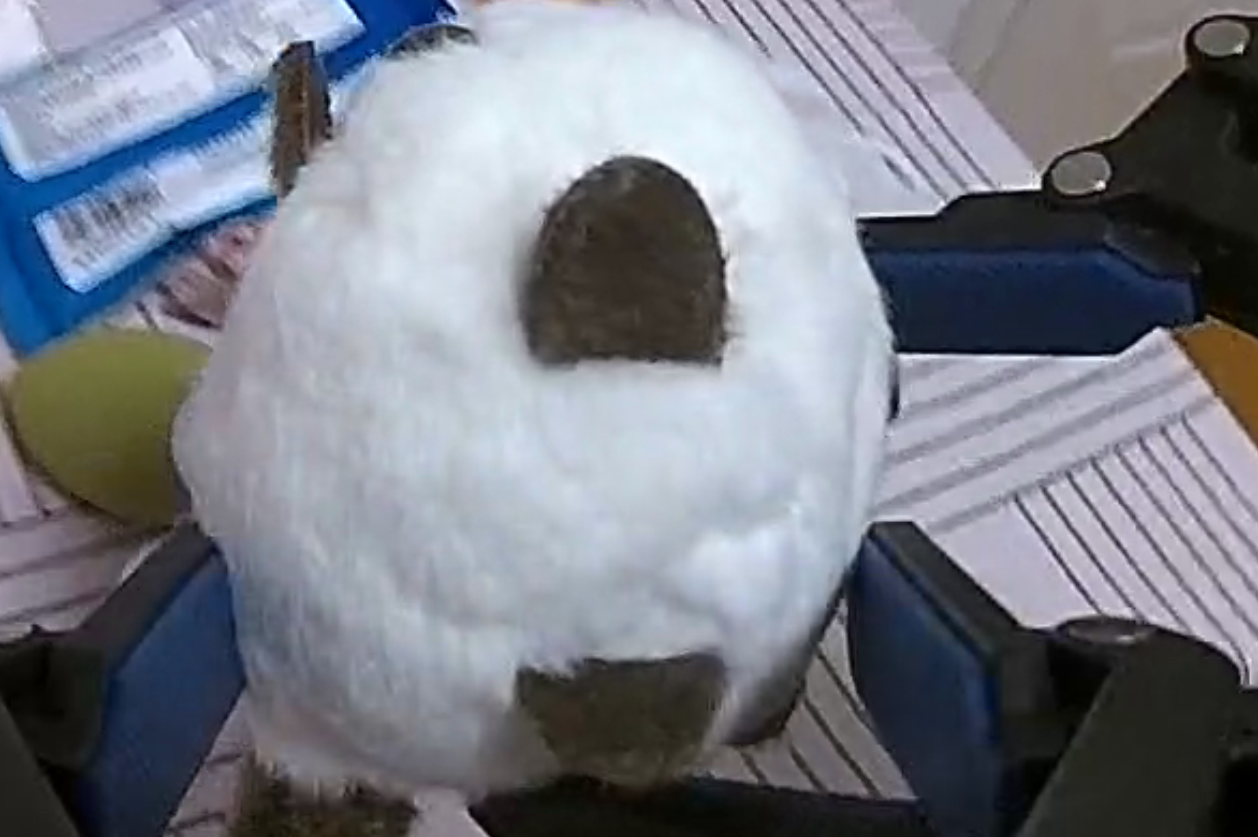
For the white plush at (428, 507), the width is 0.06 metres.
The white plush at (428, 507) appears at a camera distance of 0.13 metres.
